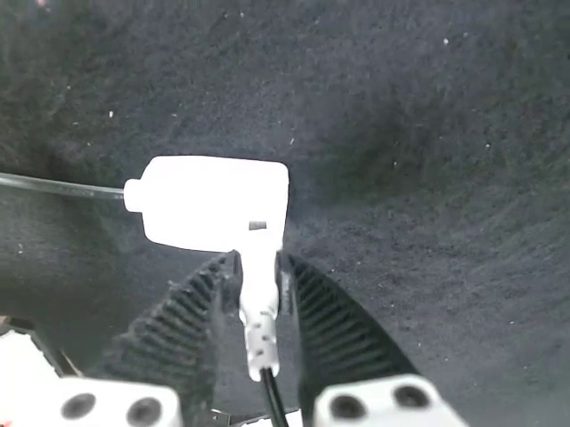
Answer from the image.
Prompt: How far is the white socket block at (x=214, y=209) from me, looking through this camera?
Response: Maybe 136 millimeters.

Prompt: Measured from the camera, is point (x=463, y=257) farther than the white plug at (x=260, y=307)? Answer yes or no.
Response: yes

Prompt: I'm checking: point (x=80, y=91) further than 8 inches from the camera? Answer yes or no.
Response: no

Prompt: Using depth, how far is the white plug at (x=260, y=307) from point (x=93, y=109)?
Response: Estimated: 83 millimeters.

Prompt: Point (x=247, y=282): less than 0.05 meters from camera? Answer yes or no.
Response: no

